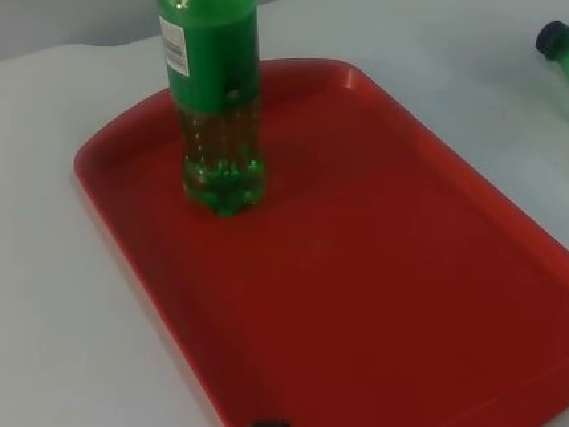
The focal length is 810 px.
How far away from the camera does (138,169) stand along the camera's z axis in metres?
0.632

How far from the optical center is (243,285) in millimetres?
542

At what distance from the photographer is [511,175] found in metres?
0.626

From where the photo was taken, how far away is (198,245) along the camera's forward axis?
570 mm

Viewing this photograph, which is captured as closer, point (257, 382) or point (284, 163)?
point (257, 382)

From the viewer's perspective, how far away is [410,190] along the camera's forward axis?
2.004 feet

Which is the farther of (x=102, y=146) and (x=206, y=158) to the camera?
(x=102, y=146)

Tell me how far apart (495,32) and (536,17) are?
5.0cm

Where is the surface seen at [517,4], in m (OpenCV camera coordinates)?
(0.226, -0.202, 0.810)

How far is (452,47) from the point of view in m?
0.758

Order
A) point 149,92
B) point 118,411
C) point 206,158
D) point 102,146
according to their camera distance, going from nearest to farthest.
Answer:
1. point 118,411
2. point 206,158
3. point 102,146
4. point 149,92

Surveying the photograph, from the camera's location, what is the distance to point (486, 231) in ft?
1.897

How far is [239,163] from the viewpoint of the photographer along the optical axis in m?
0.565

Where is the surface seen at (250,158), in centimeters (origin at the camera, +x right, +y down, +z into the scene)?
(-2.4, -3.8, 57.0)

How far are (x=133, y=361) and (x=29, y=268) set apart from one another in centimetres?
11.4

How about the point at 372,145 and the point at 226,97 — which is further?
the point at 372,145

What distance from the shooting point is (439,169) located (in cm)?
62.5

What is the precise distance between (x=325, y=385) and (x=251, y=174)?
0.555 feet

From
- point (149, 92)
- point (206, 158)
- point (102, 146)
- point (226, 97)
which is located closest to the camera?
point (226, 97)

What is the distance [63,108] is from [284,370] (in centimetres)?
33.3

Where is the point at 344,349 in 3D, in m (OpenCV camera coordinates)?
(0.037, 0.085, 0.503)

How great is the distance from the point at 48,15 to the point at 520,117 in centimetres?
42.0

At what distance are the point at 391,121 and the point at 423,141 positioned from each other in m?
0.038
